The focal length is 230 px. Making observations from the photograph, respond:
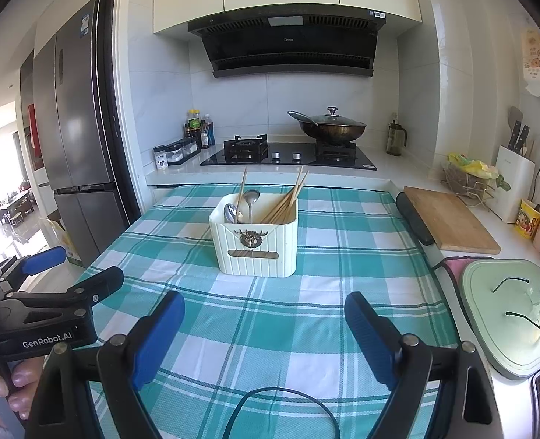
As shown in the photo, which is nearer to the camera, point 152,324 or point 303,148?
point 152,324

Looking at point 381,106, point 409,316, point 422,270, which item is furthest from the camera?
point 381,106

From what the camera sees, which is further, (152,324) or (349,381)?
(349,381)

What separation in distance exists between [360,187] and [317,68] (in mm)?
712

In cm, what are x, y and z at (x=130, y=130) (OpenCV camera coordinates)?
(-58.1, -38.1, 77.0)

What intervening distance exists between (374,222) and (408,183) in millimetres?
276

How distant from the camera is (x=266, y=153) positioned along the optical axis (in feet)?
3.451

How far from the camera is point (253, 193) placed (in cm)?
48.9

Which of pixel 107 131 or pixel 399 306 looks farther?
pixel 107 131

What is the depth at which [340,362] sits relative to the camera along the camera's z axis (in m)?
0.274

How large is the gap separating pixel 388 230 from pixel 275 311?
0.392 meters

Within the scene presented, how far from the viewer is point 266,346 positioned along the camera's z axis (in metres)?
0.309

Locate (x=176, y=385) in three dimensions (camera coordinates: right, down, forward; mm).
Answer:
(-134, 239, 242)

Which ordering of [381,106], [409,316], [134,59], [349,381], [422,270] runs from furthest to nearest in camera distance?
[381,106] > [134,59] > [422,270] > [409,316] > [349,381]

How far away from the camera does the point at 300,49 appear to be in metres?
0.900

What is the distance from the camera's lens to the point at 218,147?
128.2 cm

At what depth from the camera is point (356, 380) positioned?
0.244 m

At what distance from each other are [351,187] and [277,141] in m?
0.686

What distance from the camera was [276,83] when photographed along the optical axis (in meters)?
1.138

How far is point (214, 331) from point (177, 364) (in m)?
0.087

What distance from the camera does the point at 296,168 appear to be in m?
0.841

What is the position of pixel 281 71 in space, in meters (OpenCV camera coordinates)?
(0.068, -0.795, 1.024)

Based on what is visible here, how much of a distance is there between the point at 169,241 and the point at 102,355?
1.779 feet
